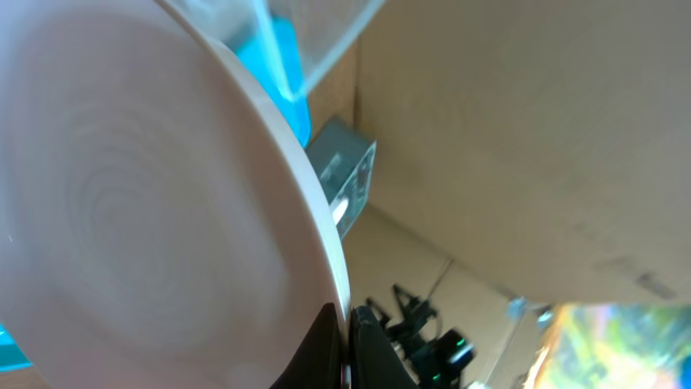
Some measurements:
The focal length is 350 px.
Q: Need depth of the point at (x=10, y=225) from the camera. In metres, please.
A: Roughly 0.136 m from the viewpoint.
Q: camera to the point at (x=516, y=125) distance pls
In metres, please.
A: Depth: 0.560 m.
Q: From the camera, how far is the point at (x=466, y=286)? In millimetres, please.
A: That's 1250 mm.
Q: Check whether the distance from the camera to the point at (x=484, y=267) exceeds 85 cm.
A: Yes.
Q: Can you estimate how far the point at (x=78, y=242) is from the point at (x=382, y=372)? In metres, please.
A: Somewhere around 0.133 m.
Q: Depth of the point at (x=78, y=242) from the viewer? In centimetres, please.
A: Close to 13.4 cm.
